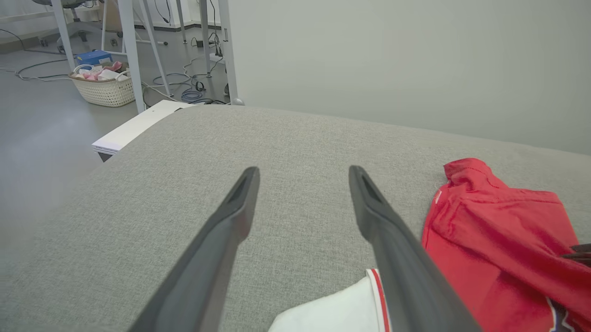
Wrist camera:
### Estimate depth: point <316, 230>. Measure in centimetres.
24.2

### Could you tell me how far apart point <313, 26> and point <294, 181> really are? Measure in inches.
18.2

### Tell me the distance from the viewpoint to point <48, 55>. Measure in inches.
69.6

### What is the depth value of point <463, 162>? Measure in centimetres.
28.8

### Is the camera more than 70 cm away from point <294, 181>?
no

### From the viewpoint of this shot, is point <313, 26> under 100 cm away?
yes

